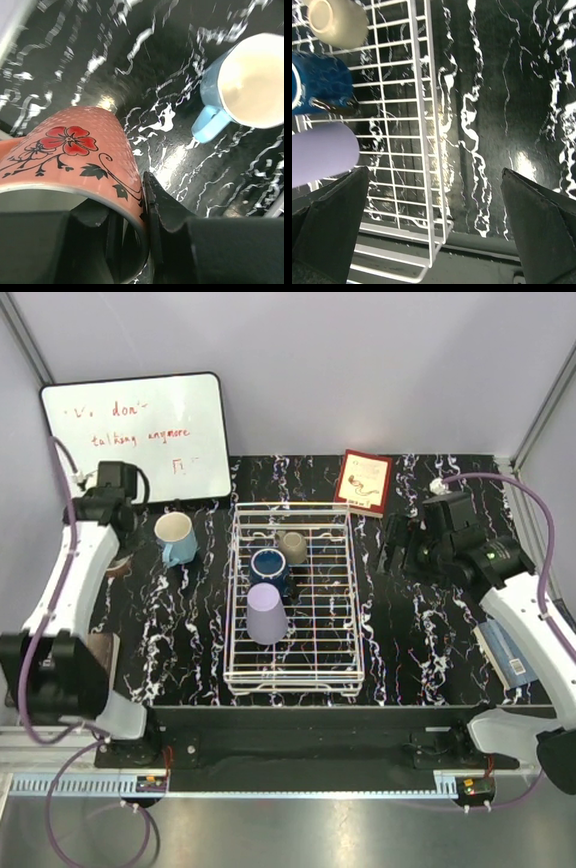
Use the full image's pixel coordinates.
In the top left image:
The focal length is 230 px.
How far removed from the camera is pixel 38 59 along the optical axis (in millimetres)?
317

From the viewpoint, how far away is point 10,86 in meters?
0.324

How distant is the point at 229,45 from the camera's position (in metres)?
0.310

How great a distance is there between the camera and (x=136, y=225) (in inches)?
3.40

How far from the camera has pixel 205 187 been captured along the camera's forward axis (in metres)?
0.345

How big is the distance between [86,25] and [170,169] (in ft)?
0.760

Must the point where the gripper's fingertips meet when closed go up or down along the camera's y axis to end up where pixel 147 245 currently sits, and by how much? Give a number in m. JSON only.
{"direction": "down", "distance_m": 0.020}

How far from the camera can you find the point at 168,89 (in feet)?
1.053

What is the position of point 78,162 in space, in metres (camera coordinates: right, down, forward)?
(-0.023, 0.008, 0.082)

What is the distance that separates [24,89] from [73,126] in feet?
0.866

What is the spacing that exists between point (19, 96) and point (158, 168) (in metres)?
0.227

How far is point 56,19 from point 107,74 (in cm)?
9.8

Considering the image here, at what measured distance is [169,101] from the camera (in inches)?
12.75

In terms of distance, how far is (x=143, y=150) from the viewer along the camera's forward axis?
1.104 ft

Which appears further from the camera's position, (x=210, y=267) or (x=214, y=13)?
(x=214, y=13)

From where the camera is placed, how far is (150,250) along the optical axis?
0.326 ft

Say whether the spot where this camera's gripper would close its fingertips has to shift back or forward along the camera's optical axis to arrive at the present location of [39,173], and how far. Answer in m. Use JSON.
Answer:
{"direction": "back", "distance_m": 0.074}

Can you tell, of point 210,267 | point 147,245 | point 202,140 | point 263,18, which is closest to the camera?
point 210,267

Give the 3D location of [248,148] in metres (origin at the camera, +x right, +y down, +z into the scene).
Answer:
(0.154, 0.009, 0.333)

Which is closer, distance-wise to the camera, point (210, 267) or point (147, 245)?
point (210, 267)

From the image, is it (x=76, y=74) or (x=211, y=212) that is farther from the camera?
(x=211, y=212)

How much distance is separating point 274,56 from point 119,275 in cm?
21.3

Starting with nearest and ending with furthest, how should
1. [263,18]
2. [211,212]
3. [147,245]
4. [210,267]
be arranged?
[210,267], [147,245], [263,18], [211,212]

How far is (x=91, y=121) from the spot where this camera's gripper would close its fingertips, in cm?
4.7

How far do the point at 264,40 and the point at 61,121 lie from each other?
7.47 inches

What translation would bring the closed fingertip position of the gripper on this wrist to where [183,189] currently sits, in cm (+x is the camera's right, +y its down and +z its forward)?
(6.6, 5.1, 19.7)

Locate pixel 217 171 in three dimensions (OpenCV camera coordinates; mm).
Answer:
(111, 43, 340)
